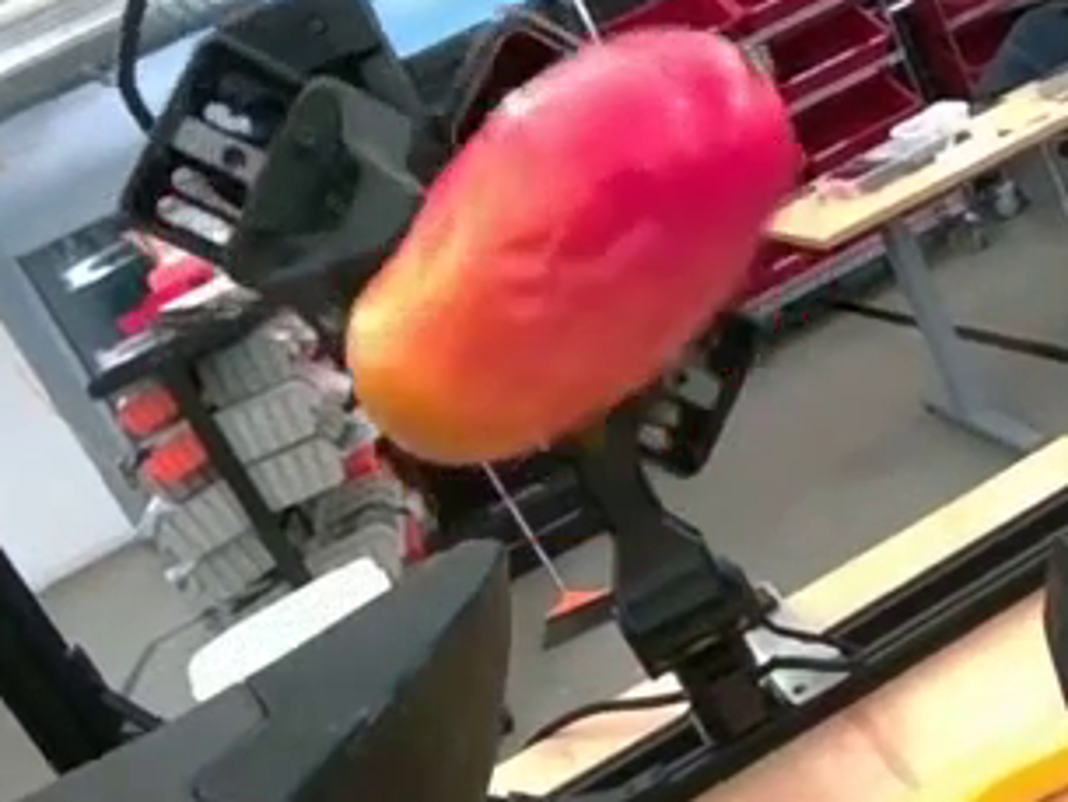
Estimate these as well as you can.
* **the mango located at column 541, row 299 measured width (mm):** 59
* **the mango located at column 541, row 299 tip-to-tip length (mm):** 107
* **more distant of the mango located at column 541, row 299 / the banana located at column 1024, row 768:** banana
